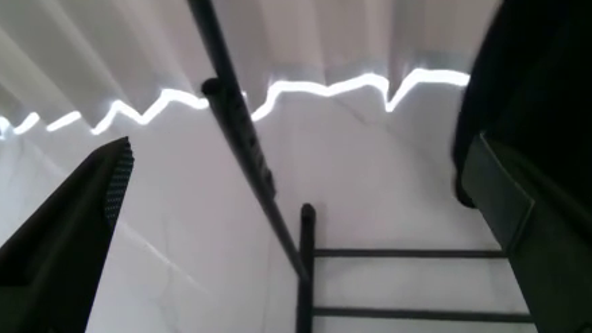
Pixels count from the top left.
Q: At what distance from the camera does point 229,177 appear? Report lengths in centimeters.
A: Approx. 122.1 cm
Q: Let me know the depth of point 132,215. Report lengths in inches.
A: Approx. 47.3 in
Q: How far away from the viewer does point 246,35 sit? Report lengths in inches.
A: Approx. 43.5 in
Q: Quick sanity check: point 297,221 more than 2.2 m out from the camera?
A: No
